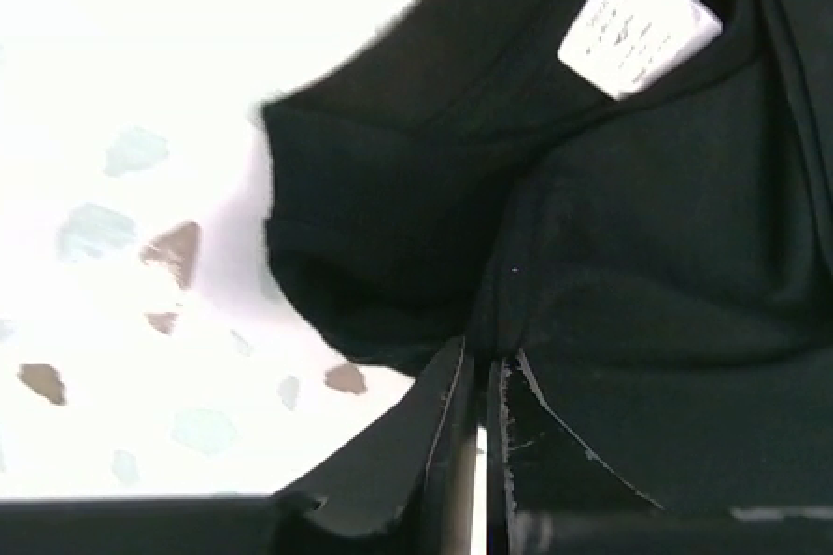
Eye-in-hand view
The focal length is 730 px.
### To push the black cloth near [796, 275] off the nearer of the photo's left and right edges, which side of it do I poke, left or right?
Left

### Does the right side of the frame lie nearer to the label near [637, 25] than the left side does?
Yes

